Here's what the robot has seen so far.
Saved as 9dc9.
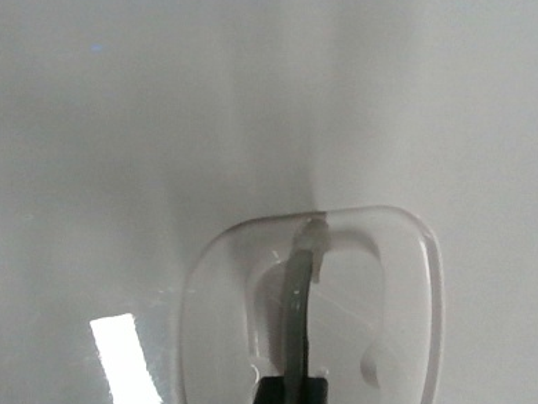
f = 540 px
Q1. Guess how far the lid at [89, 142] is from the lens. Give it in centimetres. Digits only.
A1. 18.4

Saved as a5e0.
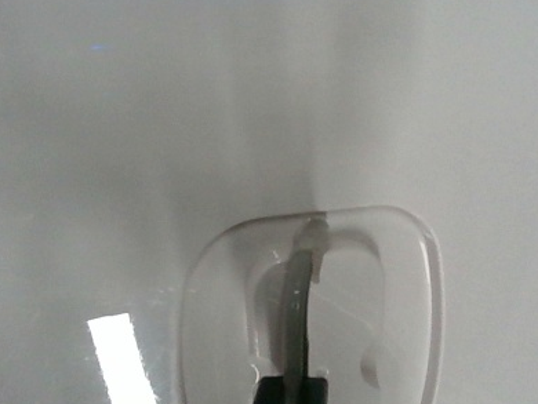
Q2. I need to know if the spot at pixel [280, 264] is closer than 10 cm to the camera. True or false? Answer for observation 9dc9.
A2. false

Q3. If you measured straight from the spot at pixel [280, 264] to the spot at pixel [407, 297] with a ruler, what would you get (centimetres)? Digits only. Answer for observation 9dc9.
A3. 5.5

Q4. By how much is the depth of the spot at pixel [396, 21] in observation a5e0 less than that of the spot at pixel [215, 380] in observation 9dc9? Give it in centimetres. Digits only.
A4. 3.2

